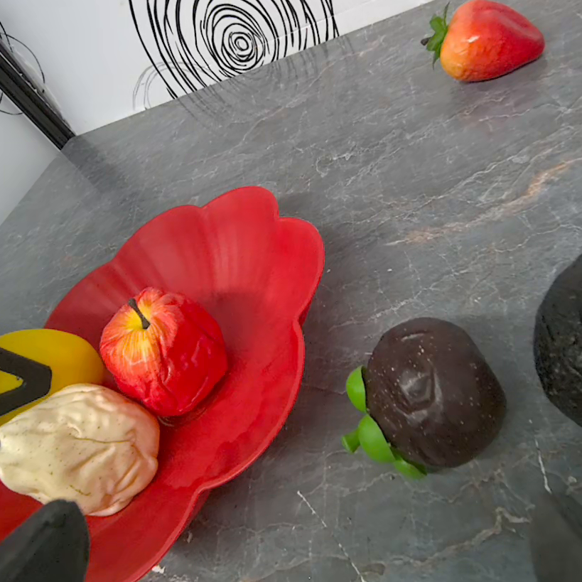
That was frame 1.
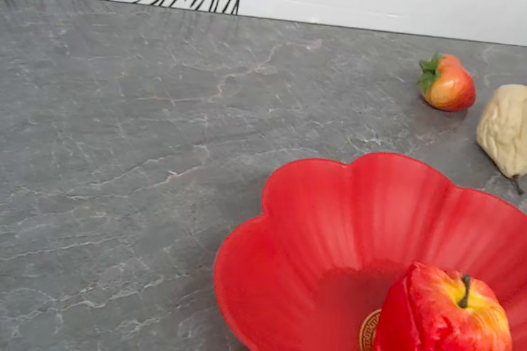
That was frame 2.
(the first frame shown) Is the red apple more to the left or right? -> Left.
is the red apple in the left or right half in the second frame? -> Right.
